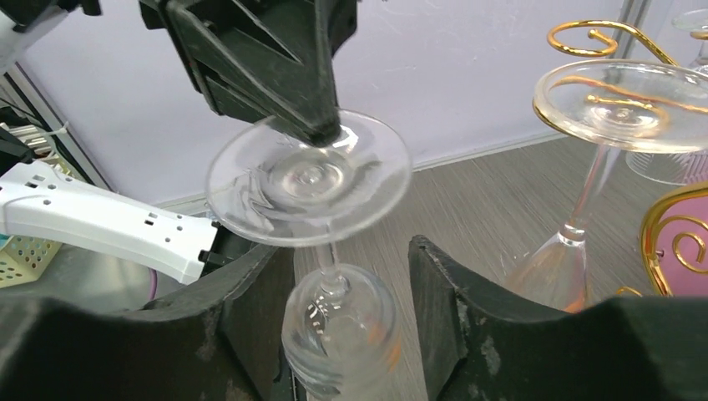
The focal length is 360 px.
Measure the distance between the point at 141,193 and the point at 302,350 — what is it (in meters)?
0.644

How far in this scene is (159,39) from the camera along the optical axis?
530 mm

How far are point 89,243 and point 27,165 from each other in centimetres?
9.4

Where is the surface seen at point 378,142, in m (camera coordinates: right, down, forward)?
(0.008, -0.022, 0.133)

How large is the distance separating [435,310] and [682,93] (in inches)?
5.57

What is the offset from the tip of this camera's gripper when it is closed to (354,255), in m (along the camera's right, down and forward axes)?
(0.000, 0.066, 0.414)

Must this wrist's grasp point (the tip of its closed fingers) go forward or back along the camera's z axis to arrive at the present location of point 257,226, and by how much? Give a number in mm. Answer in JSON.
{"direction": "back", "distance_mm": 42}

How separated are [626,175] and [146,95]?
2.674 feet

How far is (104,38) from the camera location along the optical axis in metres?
0.513

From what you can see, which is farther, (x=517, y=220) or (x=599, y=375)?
(x=517, y=220)

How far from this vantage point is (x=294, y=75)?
0.487ft

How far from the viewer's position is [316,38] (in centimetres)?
15.9

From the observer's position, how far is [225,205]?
113 mm

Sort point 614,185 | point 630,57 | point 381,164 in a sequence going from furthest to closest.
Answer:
1. point 630,57
2. point 614,185
3. point 381,164

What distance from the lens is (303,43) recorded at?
0.519 ft

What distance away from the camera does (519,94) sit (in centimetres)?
74.0

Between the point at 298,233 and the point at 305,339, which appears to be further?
the point at 305,339

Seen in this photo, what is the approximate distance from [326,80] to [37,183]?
35.2 centimetres

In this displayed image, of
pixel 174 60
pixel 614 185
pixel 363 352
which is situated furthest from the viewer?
pixel 614 185

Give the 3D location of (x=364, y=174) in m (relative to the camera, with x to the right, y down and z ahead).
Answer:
(0.003, -0.009, 0.122)

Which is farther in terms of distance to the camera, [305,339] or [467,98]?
[467,98]

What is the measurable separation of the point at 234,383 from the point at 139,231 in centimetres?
33.4

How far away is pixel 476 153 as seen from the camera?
0.726 metres

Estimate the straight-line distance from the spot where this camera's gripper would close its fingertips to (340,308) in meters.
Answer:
0.045

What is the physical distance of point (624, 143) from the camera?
132 millimetres

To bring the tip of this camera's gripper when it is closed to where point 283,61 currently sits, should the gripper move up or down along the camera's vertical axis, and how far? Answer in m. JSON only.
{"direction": "up", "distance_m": 0.076}

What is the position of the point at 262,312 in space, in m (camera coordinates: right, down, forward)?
(-0.028, 0.032, 0.106)
